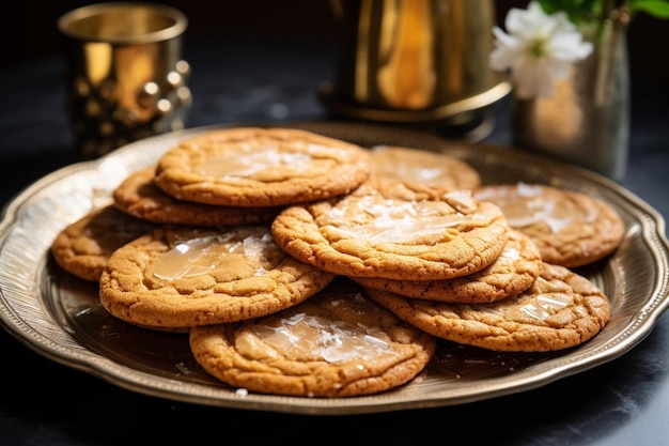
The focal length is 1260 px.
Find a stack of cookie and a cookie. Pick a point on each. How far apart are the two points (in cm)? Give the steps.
Stack of cookie: at (338, 260), depth ≈ 48.3 cm
Cookie: at (316, 349), depth ≈ 46.4 cm
Difference in the image plane ≈ 3.3 cm
Depth difference = 48.3 - 46.4 = 1.9 cm
Total distance = sqrt(difference in the image plane^2 + depth difference^2) = sqrt(3.3^2 + 1.9^2) = 3.8 cm
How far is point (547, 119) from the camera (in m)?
0.641
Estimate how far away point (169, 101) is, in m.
0.677
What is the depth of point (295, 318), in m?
0.481
